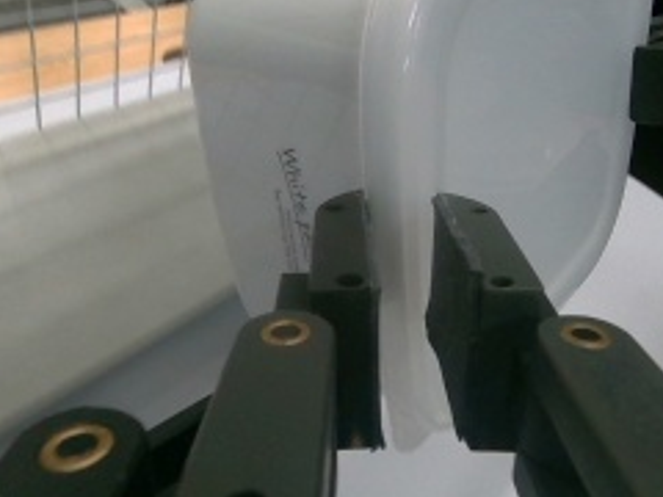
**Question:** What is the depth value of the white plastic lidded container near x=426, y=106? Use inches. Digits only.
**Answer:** 4.6

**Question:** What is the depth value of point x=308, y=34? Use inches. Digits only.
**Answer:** 5.2

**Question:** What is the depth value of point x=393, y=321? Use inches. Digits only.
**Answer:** 5.0

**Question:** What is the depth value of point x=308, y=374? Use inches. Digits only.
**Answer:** 2.6

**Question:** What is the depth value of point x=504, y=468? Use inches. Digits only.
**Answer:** 11.9

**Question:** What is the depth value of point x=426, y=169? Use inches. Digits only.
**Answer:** 4.8

